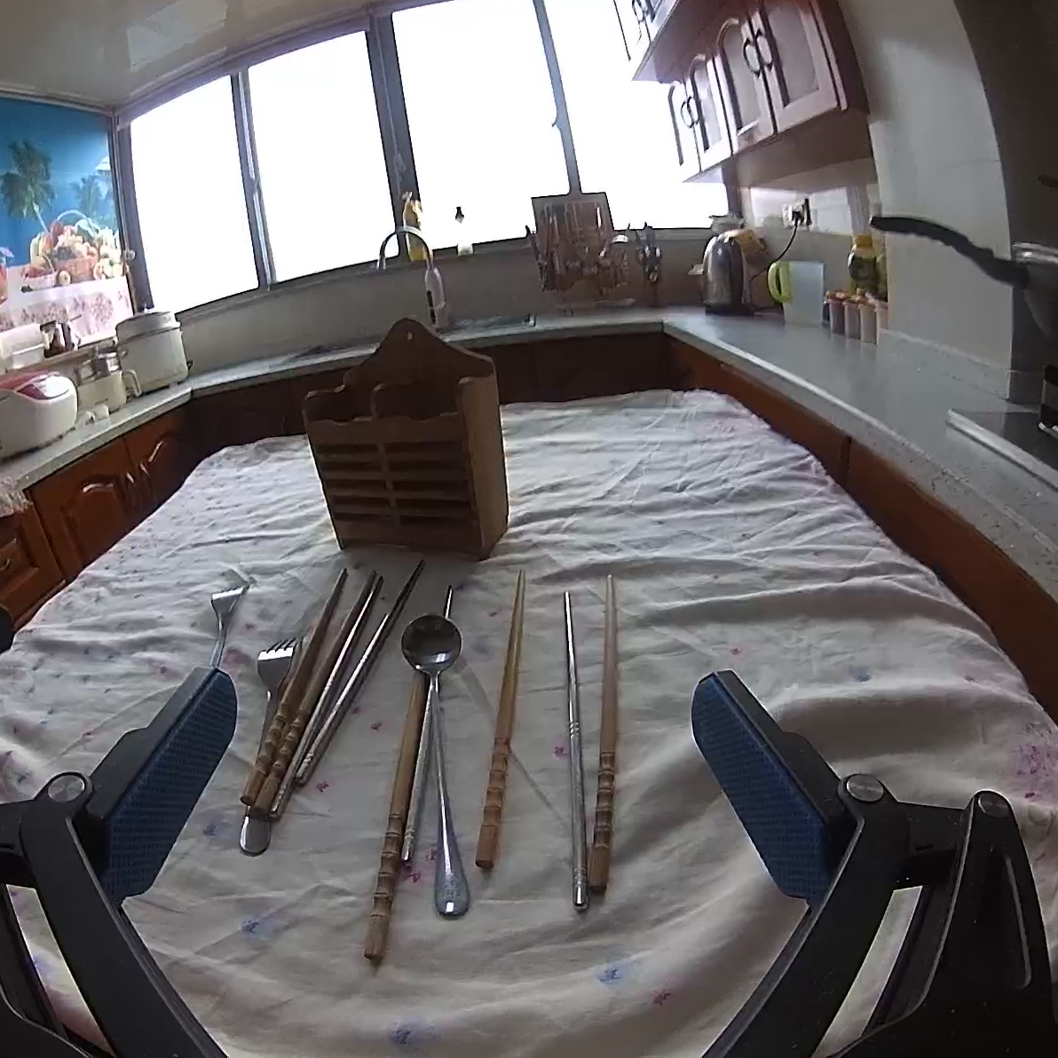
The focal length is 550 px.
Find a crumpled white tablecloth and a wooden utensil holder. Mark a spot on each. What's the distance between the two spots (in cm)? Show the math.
Crumpled white tablecloth: at (761, 544), depth: about 35.2 cm
Wooden utensil holder: at (411, 460), depth: about 39.2 cm
Difference across the image: about 26.0 cm
Depth difference = 39.2 - 35.2 = 4.0 cm
Distance = sqrt(difference across the image^2 + depth difference^2) = sqrt(26.0^2 + 4.0^2) = 26.3 cm
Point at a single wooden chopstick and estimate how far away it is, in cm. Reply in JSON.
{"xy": [506, 730], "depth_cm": 24.6}
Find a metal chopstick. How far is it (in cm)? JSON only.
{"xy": [575, 748], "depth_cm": 22.7}
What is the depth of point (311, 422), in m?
0.416
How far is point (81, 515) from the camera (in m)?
1.131
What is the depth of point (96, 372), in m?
1.376
